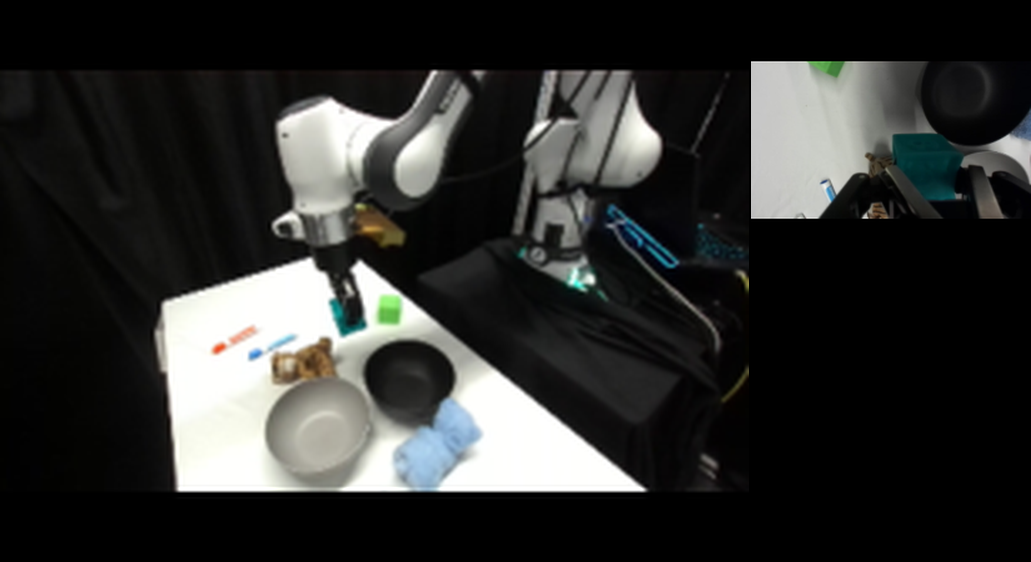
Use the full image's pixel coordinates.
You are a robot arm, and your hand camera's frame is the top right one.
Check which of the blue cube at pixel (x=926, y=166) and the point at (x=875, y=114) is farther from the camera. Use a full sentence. Ranking the blue cube at pixel (x=926, y=166) and the point at (x=875, y=114) by depth, the farther comes out as the point at (x=875, y=114).
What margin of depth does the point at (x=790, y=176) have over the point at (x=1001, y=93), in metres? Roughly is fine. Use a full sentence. Behind the point at (x=1001, y=93), at a greater camera distance, sits the point at (x=790, y=176), by 0.05m.
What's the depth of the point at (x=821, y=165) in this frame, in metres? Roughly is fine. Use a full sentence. Along the camera's viewing axis, the point at (x=821, y=165) is 0.31m out.
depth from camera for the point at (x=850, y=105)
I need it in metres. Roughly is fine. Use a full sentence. The point at (x=850, y=105) appears at a camera distance of 0.29m.
